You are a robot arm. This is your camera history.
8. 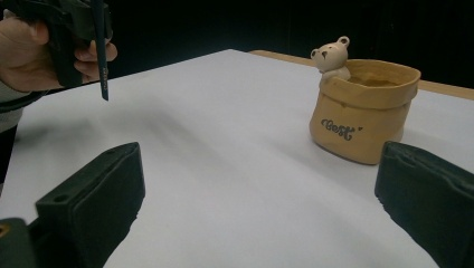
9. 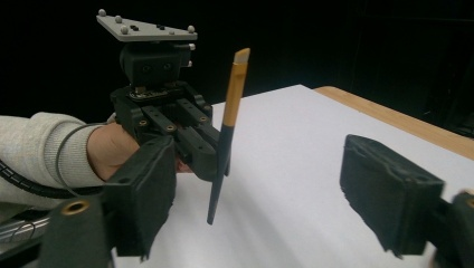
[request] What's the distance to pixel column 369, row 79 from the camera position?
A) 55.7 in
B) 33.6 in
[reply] A
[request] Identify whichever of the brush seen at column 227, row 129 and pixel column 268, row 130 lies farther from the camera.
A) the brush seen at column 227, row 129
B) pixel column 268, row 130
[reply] B
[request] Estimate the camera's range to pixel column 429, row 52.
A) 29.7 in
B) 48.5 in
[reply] B
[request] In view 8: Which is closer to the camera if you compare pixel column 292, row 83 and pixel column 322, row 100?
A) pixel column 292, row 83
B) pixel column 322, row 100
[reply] B
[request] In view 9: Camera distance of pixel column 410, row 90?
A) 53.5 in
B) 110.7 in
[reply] A
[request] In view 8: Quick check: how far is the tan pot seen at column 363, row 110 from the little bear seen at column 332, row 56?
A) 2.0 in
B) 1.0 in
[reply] A
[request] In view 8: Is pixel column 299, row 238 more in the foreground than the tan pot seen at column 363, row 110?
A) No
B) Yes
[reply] B
